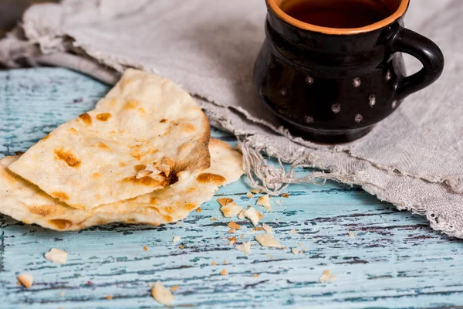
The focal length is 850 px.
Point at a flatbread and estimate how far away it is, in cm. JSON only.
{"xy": [120, 145], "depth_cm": 56.7}
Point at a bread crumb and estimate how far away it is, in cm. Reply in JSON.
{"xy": [268, 241], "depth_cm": 52.2}
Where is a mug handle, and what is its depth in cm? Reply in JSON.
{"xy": [421, 55], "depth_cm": 53.1}
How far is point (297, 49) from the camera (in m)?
0.53
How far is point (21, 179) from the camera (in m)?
0.53
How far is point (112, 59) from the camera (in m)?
0.65
